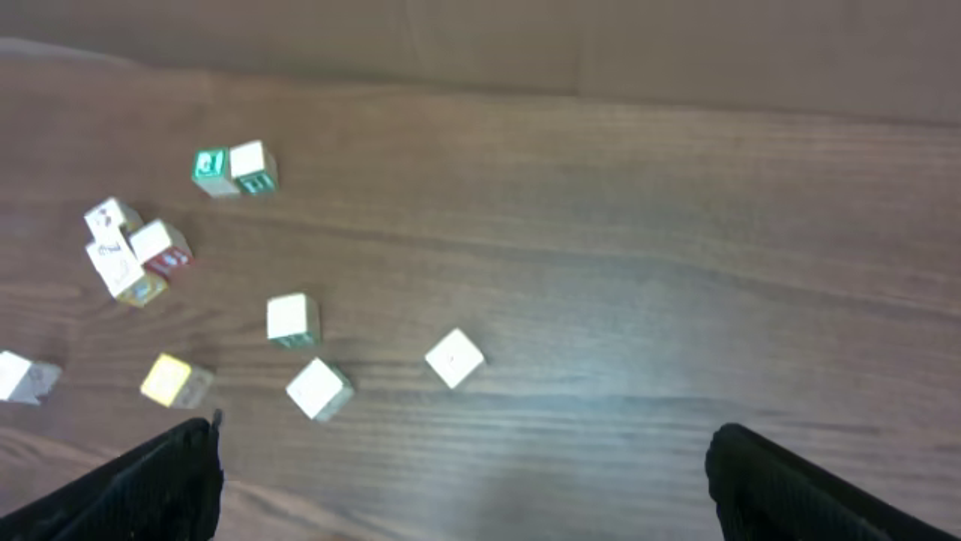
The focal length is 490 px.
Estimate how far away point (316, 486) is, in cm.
34.4
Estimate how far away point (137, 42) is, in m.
0.533
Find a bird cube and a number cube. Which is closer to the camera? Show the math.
Bird cube: pixel (27, 377), depth ≈ 37.5 cm
Number cube: pixel (251, 160), depth ≈ 42.3 cm
Compare the depths: 37.5 < 42.3
Closer to the camera: bird cube
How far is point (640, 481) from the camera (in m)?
0.321
